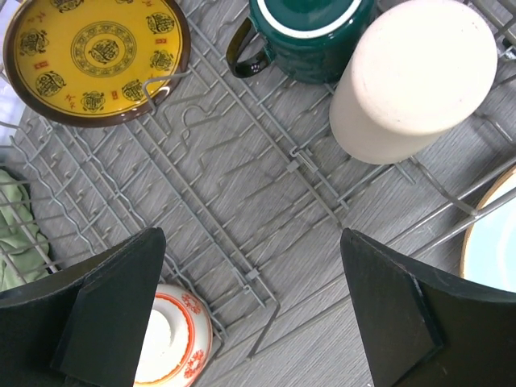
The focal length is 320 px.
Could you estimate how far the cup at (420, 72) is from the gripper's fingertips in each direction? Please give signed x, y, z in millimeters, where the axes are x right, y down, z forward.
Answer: [75, -72, -10]
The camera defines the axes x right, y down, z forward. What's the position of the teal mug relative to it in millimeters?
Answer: [32, -98, 194]
